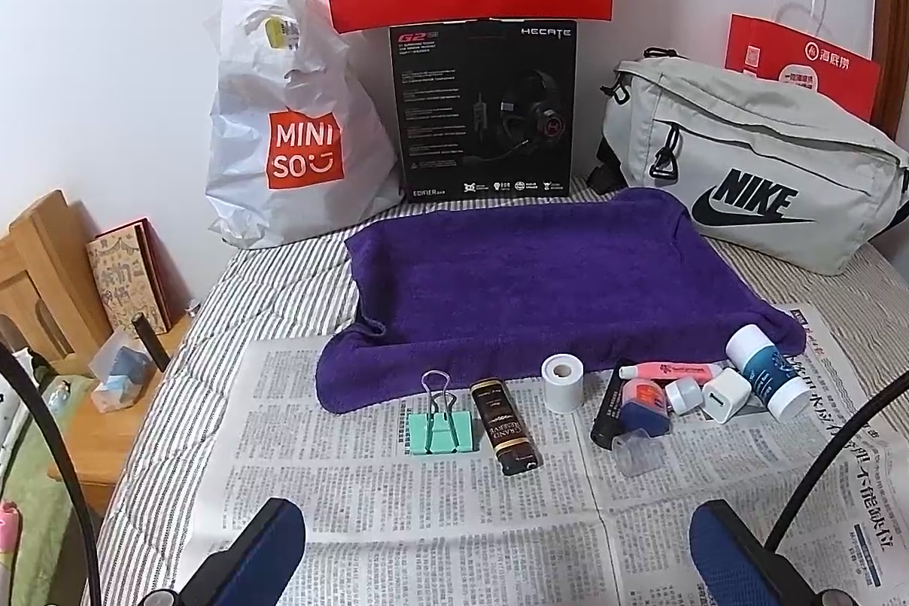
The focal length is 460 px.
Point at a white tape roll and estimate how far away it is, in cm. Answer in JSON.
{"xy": [563, 380], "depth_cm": 30.5}
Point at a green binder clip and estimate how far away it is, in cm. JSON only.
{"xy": [439, 427], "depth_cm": 30.0}
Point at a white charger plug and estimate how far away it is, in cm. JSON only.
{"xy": [724, 397], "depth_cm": 29.7}
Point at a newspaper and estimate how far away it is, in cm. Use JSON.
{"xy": [429, 601], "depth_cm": 22.3}
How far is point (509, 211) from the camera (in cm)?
46.6
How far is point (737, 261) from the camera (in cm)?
46.1
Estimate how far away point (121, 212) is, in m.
0.59
